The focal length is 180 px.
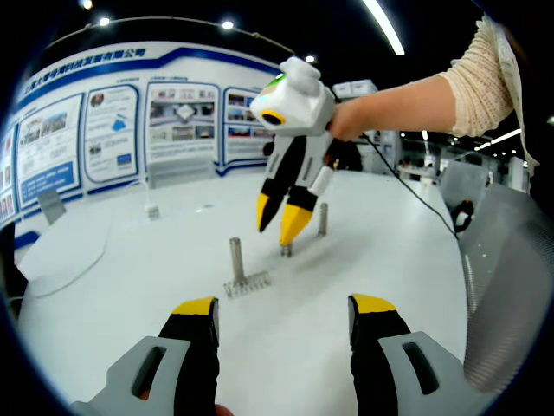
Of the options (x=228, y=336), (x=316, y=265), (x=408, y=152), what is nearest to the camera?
(x=228, y=336)

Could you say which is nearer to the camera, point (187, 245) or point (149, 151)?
point (187, 245)

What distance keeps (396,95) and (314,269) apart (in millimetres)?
251

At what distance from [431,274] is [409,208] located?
0.388 m

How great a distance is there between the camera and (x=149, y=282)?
17.9cm

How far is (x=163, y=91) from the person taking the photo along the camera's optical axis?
141.3 cm

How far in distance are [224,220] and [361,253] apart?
285 mm

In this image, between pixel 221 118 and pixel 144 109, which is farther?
pixel 221 118

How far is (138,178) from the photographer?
153.3 centimetres

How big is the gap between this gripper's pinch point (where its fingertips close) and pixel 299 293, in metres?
0.078

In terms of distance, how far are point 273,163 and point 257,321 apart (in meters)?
0.180

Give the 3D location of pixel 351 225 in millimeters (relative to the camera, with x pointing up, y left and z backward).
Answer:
(-28, -149, -368)

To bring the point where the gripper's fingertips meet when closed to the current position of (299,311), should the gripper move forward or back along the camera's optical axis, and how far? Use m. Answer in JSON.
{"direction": "forward", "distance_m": 0.044}

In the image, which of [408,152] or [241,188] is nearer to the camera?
[241,188]

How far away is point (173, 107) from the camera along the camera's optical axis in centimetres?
157.6

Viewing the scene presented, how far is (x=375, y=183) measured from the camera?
0.982 m

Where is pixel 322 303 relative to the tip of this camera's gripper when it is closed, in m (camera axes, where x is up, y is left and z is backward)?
(-0.035, -0.039, -0.053)

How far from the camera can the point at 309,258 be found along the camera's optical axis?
253 mm

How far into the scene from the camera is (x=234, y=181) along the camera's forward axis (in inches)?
36.57

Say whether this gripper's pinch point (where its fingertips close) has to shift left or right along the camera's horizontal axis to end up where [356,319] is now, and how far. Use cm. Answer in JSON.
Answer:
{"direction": "right", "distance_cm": 3.5}

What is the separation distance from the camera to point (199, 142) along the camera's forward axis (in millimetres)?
1944

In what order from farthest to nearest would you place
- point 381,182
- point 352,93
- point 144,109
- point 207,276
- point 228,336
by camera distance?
point 352,93 → point 144,109 → point 381,182 → point 207,276 → point 228,336

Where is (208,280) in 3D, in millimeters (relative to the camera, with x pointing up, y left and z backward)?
(-82, 87, -200)

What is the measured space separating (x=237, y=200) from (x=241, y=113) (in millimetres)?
2153

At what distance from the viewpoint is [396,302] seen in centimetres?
15.4

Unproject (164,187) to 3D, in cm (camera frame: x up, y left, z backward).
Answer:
(13.7, 64.3, -86.6)

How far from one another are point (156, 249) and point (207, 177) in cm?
89.0
